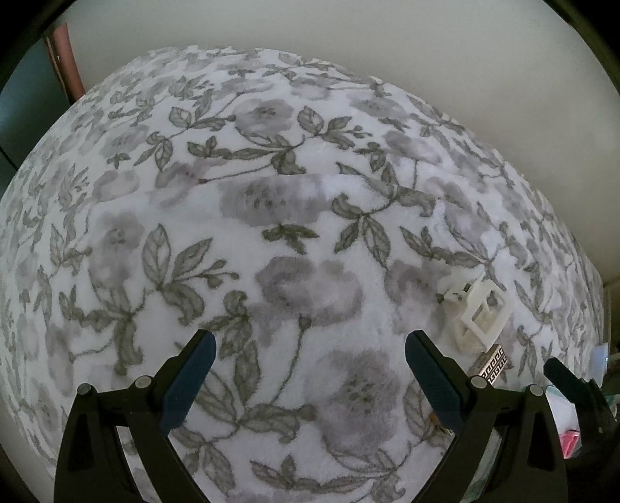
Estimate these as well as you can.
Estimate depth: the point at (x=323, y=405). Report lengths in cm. About 12.8 cm.
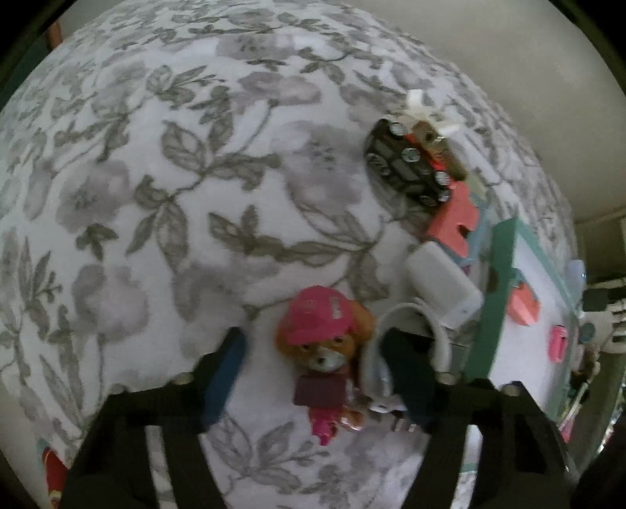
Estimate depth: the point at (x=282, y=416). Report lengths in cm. About 12.0 cm.
